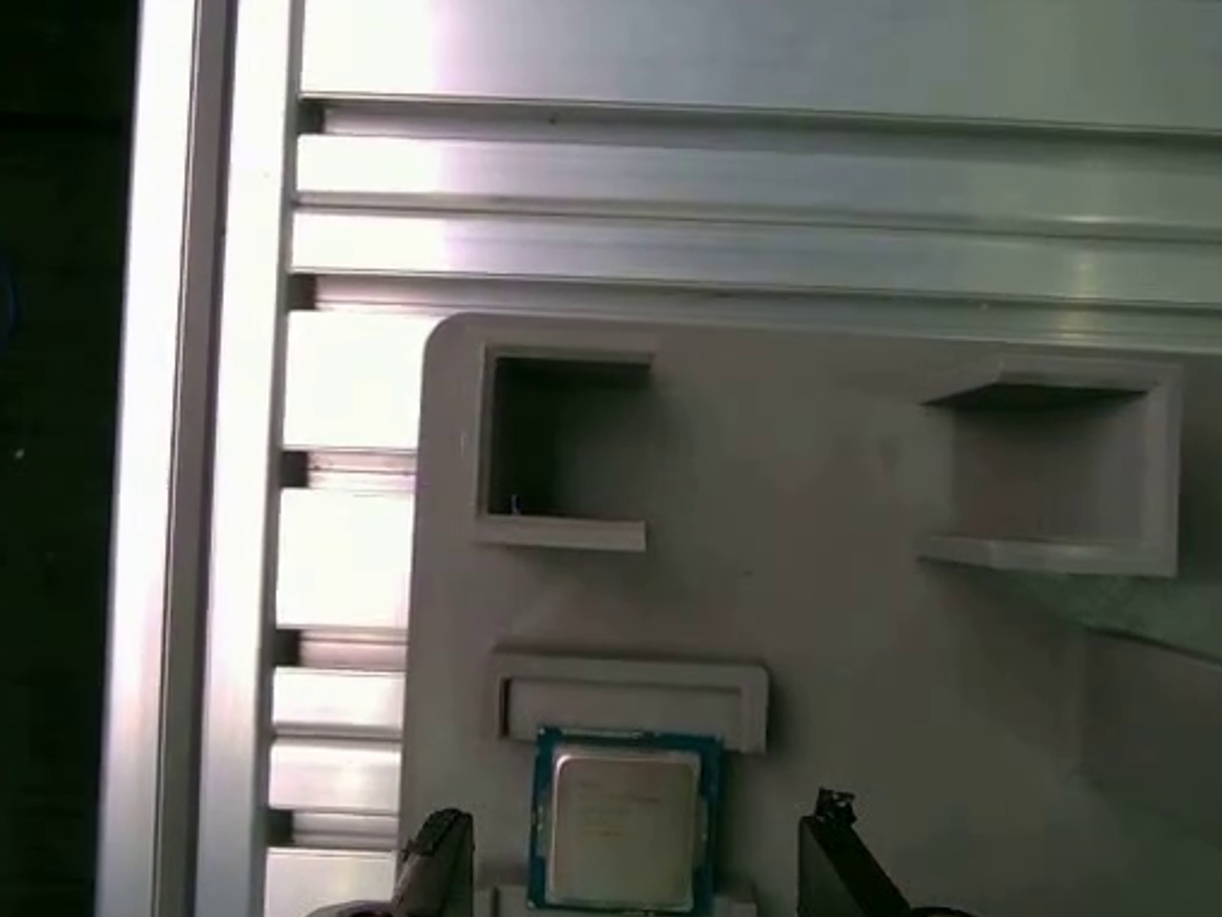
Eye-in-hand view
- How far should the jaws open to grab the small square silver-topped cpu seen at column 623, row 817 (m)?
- 0.034 m
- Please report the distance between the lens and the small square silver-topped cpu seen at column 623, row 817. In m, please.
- 0.190 m
